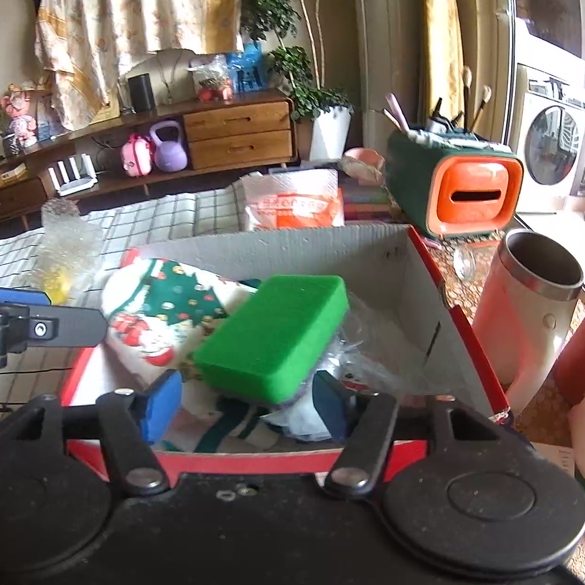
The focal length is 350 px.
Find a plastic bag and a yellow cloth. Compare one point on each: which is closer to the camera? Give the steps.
Plastic bag: at (291, 199), depth ~ 42.2 cm
Yellow cloth: at (441, 31), depth ~ 96.7 cm
Comparison: 42.2 < 96.7
Closer: plastic bag
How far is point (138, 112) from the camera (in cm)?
165.4
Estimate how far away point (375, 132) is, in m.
1.56
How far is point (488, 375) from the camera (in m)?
0.17
